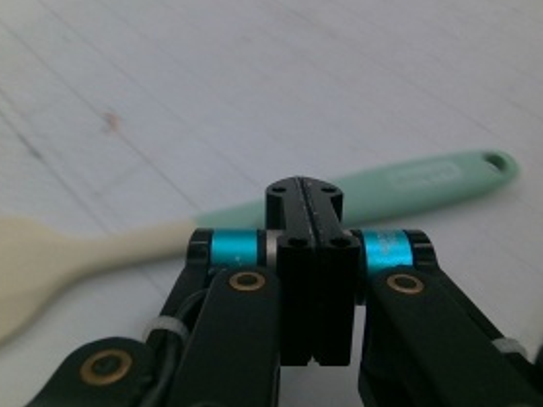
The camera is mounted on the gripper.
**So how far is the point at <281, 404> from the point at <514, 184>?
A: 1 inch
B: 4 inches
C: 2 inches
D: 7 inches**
B

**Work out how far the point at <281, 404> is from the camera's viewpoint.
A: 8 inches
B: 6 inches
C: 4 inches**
C

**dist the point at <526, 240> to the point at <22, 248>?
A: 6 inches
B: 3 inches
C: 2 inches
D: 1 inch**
A

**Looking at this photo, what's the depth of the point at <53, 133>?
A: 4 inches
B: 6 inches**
B

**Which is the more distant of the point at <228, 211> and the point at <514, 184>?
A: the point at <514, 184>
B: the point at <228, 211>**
A

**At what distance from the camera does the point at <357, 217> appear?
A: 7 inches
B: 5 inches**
B

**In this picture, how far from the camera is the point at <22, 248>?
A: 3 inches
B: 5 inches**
B

